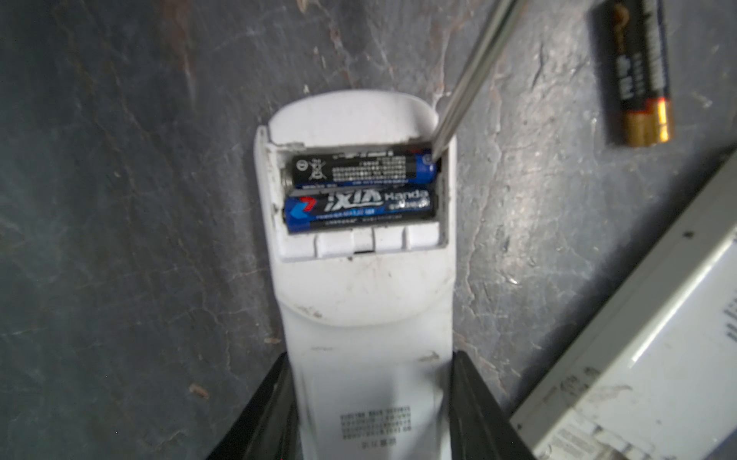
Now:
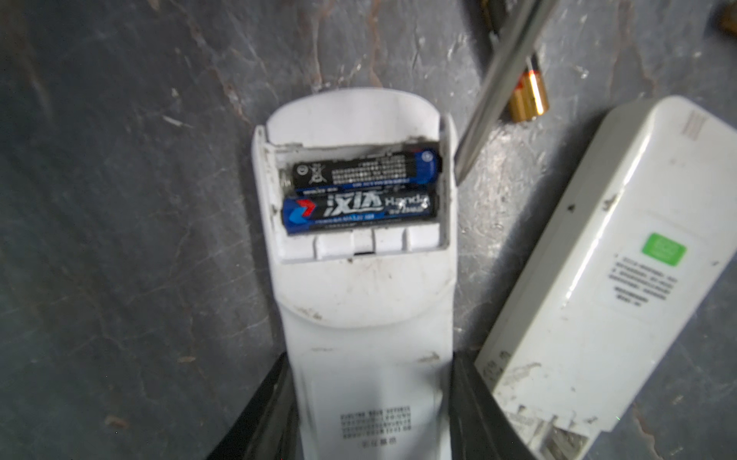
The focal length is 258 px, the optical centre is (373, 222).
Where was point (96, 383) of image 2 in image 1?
[189, 351]
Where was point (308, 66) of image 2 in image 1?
[433, 75]
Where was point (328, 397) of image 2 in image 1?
moved
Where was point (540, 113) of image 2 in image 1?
[663, 140]
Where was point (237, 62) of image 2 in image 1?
[368, 66]
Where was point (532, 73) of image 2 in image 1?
[662, 99]
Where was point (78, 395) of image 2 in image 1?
[171, 359]
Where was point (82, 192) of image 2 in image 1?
[209, 173]
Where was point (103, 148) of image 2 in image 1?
[234, 134]
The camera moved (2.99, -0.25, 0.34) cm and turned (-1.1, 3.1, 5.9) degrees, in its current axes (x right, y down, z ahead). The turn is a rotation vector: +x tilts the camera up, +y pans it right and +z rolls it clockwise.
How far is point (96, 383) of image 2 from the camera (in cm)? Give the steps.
In image 1: (189, 351)
Lens distortion: small, but non-square pixels can throw off triangulation
Estimated depth ≈ 9.6 cm
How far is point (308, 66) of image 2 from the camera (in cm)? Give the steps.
In image 1: (433, 75)
Lens distortion: small, but non-square pixels can throw off triangulation
Estimated depth ≈ 7.9 cm
